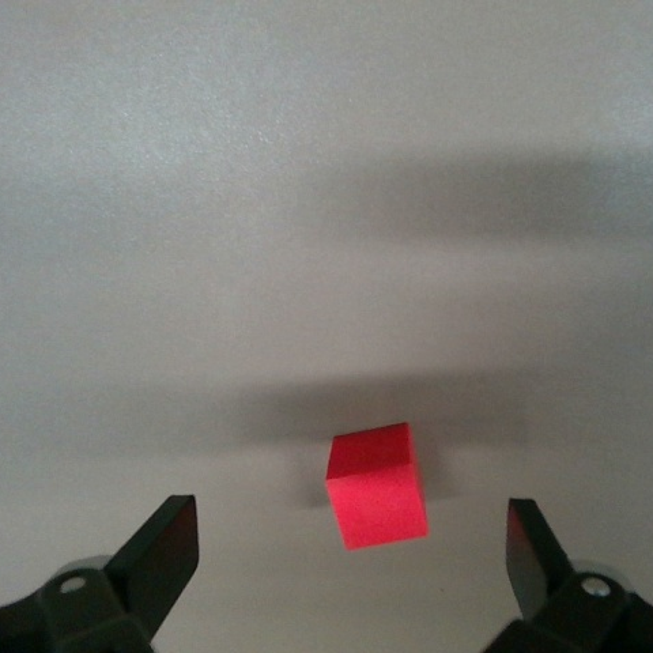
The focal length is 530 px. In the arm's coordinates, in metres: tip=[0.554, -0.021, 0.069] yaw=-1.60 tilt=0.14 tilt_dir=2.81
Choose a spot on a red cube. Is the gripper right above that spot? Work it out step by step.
Red cube: pixel (372, 479)
Spot straight below the gripper: (361, 485)
Offset right in the image ≈ 0.004 m
Offset up in the image ≈ 0.003 m
Image right, in the arm's axes = (cos(yaw), sin(yaw)) = (cos(-1.60), sin(-1.60)) = (-0.029, -1.000)
Image up, in the arm's axes = (-sin(yaw), cos(yaw)) = (1.000, -0.029)
Move = offset right × image right + offset up × image up = 0.004 × (-0.029, -1.000) + 0.003 × (1.000, -0.029) = (0.003, -0.004) m
Goal = tip + move = (0.554, -0.021) + (0.003, -0.004) = (0.557, -0.025) m
Length of the move = √(0.003² + (-0.004)²) = 0.005 m
Lined up (within 0.02 m)? 0.005 < 0.02, so yes
